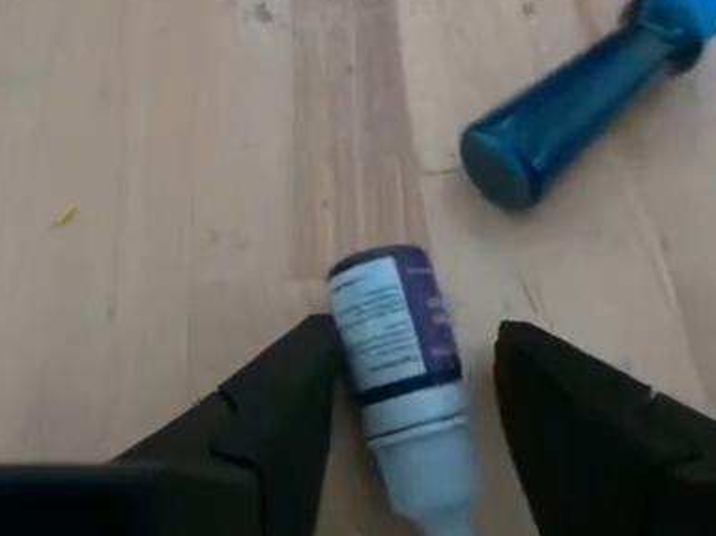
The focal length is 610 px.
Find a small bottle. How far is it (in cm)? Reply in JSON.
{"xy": [384, 296], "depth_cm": 9.5}
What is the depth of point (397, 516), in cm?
10.2
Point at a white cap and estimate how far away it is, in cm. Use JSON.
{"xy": [427, 460], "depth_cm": 9.1}
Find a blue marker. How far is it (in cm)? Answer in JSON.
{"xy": [522, 142], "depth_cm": 10.5}
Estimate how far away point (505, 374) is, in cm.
9.8
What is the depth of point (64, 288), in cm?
11.4
